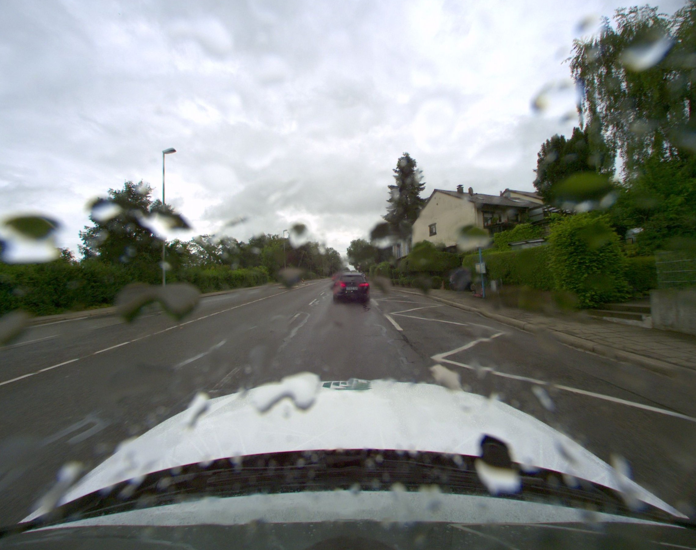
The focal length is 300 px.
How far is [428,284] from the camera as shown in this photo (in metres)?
23.9

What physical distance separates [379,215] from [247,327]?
1482 inches

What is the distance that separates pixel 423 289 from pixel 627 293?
12.1 metres

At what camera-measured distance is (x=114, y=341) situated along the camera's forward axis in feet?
22.9

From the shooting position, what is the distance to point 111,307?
16.2 m

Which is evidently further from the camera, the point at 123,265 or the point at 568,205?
the point at 568,205

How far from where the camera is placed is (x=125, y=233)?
1883cm

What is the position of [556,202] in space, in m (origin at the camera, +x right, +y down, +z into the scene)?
(15.33, -5.31, 22.01)

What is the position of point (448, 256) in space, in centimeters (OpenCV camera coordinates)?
(822, -156, 2453)

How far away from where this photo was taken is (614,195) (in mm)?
11745

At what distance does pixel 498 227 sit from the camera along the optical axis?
25.8 m

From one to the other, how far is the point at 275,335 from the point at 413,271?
1961 centimetres

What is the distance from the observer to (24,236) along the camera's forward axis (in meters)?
54.0

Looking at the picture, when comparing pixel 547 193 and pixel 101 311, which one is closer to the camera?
pixel 101 311

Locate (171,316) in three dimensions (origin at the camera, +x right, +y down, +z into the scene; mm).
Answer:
(-6694, 1523, 11128)

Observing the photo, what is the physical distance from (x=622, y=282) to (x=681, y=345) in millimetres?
3791

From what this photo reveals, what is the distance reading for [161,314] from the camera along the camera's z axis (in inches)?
476

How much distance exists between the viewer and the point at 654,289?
21.1ft

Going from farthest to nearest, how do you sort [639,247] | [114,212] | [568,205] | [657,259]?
[568,205]
[114,212]
[639,247]
[657,259]

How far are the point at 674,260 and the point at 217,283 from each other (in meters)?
32.4

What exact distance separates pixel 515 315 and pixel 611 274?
265cm

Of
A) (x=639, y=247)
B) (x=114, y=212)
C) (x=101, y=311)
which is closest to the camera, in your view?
(x=639, y=247)

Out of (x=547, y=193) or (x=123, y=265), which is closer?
(x=123, y=265)
